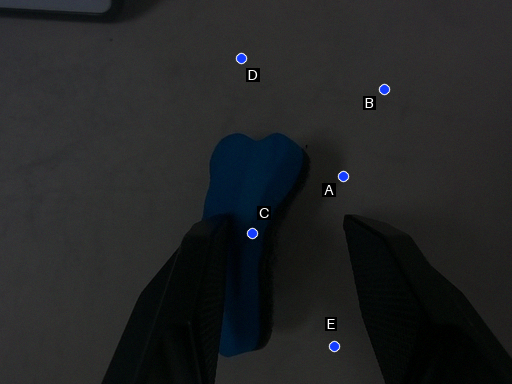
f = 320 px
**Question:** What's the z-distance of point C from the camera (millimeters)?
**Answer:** 99 millimeters

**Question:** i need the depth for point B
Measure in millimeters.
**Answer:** 125 millimeters

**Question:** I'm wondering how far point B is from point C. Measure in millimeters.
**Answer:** 80 millimeters

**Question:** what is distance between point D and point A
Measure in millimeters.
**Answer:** 66 millimeters

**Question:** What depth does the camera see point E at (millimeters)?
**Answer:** 109 millimeters

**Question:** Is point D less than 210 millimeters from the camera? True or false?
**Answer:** true

